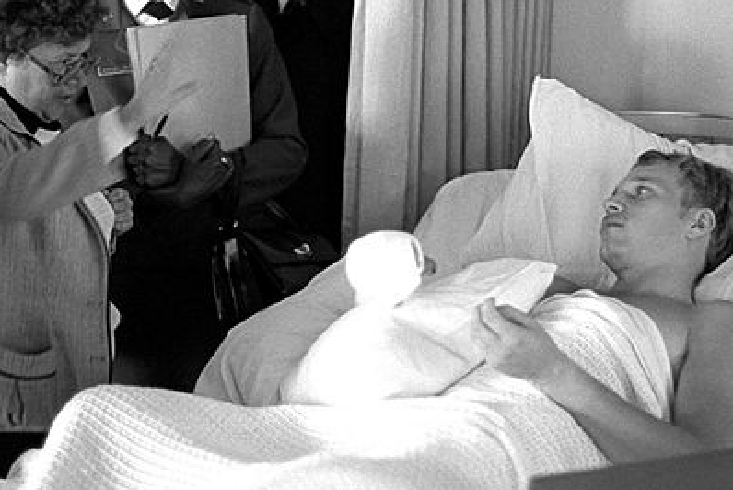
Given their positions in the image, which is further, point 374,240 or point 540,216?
point 540,216

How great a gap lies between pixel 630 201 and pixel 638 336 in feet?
1.10

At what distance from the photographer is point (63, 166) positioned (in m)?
2.11

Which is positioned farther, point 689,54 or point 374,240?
point 689,54

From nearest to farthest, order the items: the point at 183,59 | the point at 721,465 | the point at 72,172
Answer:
1. the point at 721,465
2. the point at 72,172
3. the point at 183,59

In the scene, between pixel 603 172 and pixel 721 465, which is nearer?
pixel 721 465

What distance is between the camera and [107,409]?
6.24 ft

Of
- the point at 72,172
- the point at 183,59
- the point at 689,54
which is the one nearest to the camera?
the point at 72,172

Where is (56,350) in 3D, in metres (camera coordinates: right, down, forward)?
(-0.50, 0.17, 2.28)

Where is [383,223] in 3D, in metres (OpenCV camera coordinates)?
(0.04, -0.05, 3.23)

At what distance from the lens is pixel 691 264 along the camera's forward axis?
2.45 m

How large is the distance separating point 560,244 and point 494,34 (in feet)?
2.39

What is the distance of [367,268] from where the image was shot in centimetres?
219

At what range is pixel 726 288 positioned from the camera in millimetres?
2529

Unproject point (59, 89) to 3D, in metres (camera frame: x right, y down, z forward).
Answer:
(-0.49, -0.25, 2.28)

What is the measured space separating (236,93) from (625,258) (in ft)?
2.74

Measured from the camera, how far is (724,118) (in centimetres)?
303

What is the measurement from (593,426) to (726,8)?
1.39 m

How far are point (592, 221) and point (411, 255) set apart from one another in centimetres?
67

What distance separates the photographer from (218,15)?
2799mm

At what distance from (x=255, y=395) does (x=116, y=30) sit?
865mm

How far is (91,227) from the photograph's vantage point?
7.53 ft

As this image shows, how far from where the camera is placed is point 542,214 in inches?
109
